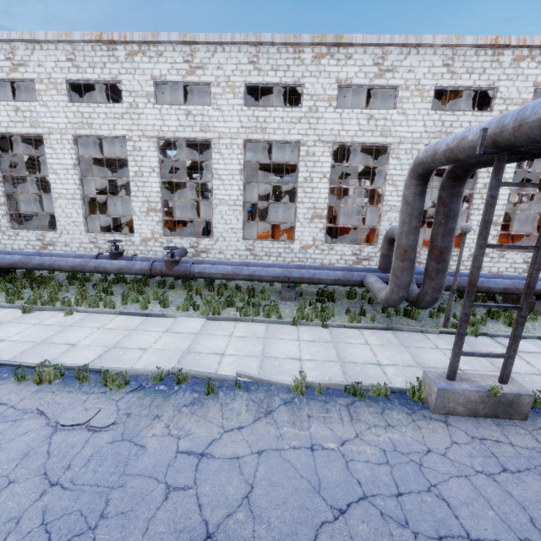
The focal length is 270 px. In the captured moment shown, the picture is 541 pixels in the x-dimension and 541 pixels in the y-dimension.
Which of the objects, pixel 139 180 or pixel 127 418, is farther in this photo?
pixel 139 180

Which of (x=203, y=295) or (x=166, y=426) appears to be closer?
(x=166, y=426)

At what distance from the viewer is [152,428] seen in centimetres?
468

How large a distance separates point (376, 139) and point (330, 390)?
1246 cm

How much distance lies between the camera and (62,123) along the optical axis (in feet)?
46.1

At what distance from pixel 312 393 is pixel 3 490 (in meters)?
4.94

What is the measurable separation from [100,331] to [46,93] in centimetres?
1380

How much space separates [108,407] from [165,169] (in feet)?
102

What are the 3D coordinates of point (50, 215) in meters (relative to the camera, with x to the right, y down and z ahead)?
(-15.62, -3.87, 19.19)

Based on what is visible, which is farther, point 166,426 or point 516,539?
point 166,426

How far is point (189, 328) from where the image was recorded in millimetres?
8336

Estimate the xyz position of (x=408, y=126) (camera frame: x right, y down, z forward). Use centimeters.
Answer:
(673, -701, 1316)

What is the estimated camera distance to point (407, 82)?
501 inches

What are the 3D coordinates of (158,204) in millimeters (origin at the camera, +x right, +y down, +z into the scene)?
(-6117, -3578, 14773)

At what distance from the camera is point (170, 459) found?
13.6ft

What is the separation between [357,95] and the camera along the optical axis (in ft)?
60.9

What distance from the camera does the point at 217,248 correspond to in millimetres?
15164

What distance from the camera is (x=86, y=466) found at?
13.1ft

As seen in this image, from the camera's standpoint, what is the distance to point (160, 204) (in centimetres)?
1475

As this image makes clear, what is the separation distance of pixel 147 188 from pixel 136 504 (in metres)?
14.2

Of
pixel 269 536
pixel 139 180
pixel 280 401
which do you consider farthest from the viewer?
pixel 139 180

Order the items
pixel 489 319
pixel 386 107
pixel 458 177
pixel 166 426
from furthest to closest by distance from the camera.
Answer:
pixel 386 107 > pixel 489 319 > pixel 458 177 > pixel 166 426

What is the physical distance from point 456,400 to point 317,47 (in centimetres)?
1491
